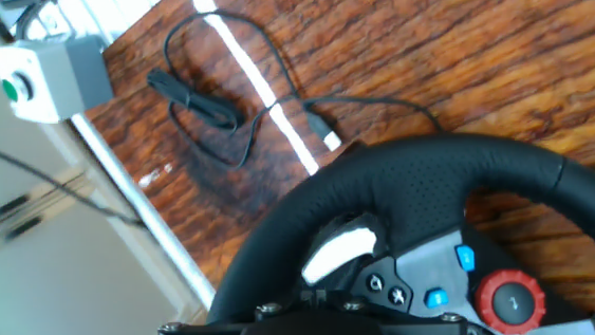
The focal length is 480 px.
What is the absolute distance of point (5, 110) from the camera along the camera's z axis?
190.9 centimetres

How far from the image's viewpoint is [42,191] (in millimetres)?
1917

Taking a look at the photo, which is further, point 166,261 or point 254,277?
point 166,261

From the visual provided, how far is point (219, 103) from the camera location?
0.448 metres

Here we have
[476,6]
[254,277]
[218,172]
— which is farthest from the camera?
[218,172]

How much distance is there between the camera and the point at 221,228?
55.8 centimetres

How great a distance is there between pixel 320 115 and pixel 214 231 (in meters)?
0.228

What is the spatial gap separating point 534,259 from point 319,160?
0.198 m

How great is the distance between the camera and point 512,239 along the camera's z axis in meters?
0.380

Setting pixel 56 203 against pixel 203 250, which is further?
pixel 56 203

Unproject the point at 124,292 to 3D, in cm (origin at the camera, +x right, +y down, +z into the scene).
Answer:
(-72.6, 52.4, 203.1)

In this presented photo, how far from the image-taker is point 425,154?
0.831ft

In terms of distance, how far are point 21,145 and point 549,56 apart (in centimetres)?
202.3

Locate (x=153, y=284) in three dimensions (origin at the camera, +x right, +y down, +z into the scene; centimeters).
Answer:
(-63.9, 52.2, 214.9)

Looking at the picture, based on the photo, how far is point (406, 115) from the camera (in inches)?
14.82

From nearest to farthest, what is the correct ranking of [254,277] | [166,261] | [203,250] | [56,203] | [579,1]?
[254,277]
[579,1]
[203,250]
[56,203]
[166,261]

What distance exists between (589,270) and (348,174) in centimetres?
23.7

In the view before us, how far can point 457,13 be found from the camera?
1.066 feet

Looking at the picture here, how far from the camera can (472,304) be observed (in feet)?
0.846

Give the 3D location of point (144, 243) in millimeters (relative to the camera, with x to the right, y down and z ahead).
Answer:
(-690, 343, 2181)

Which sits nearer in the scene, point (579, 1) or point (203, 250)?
point (579, 1)

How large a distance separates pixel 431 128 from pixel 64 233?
6.190 ft

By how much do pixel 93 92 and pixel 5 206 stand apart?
5.089 feet
